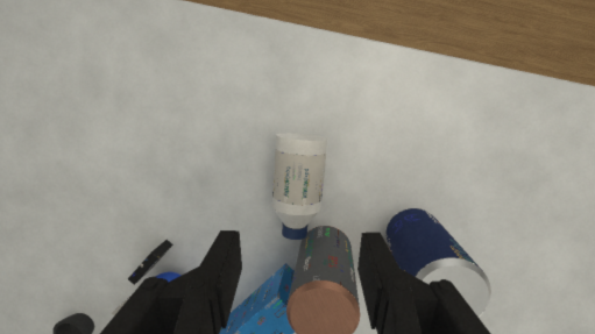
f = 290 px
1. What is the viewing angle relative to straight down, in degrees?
15°
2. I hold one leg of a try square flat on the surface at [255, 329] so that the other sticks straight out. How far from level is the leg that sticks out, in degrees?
90°
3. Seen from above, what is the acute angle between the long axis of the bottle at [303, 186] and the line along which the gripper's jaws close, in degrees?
87°
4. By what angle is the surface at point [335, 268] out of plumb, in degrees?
0°
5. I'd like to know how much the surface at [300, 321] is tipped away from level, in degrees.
0°
